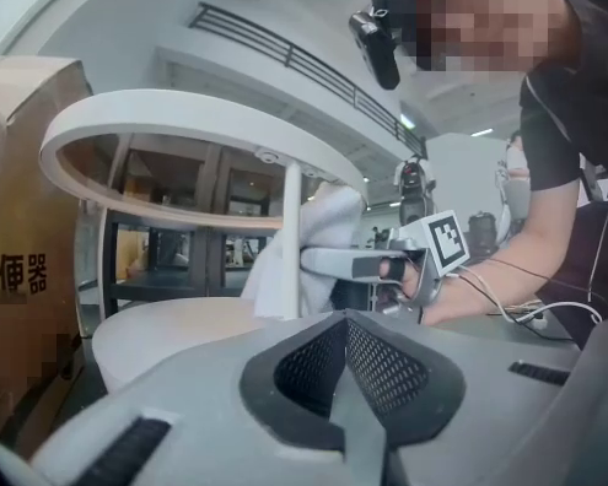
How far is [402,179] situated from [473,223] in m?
2.528

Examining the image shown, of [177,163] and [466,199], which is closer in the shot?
[177,163]

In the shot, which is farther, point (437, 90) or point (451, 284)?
point (437, 90)

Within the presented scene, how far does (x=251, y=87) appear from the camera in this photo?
1970 millimetres

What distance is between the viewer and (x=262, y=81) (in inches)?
73.45

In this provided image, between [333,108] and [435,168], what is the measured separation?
151.75 inches

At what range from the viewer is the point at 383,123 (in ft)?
11.613

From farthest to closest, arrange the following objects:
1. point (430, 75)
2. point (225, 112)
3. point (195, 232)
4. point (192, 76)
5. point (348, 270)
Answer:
1. point (430, 75)
2. point (192, 76)
3. point (195, 232)
4. point (348, 270)
5. point (225, 112)

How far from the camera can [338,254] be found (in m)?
0.176

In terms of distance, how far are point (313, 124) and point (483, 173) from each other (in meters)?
4.608

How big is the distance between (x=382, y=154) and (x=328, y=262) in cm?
424.1

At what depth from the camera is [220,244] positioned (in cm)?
68.5

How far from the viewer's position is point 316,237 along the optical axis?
19.2 cm

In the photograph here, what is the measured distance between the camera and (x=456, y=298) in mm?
181

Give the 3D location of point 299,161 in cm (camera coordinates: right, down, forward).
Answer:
(-0.5, -6.2, 13.3)

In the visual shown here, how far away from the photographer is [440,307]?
7.21 inches

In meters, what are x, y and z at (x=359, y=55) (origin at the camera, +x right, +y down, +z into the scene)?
(1.108, -4.394, 2.924)

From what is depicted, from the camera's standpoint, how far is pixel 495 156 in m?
2.996

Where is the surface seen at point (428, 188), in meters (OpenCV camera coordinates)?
(1.498, -0.650, 1.863)

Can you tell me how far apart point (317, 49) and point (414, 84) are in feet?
11.421

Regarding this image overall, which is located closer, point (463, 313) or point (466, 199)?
point (463, 313)

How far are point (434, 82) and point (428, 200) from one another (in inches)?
201.03

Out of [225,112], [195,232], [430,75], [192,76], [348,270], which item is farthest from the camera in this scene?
[430,75]
